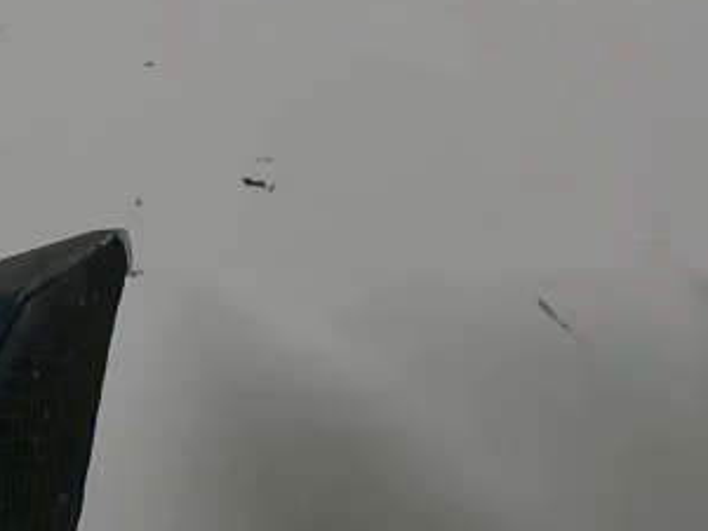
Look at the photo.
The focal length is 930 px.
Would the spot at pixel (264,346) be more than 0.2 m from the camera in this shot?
no
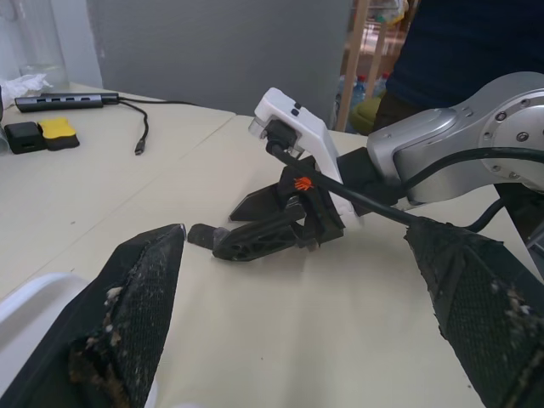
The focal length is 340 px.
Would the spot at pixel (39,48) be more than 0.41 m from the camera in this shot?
yes
